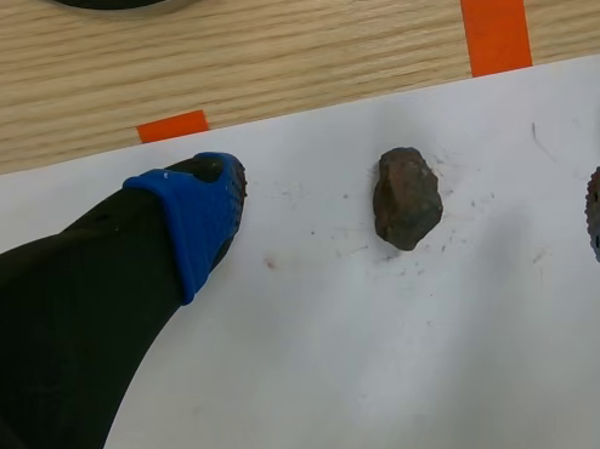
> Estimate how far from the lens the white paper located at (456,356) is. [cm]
Somewhere near 16.0 cm.
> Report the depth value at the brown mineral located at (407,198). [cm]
Approximately 12.9 cm.
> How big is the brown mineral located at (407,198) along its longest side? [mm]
30 mm, roughly.
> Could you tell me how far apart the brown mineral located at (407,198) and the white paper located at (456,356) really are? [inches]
Roughly 2.6 in in a straight line.
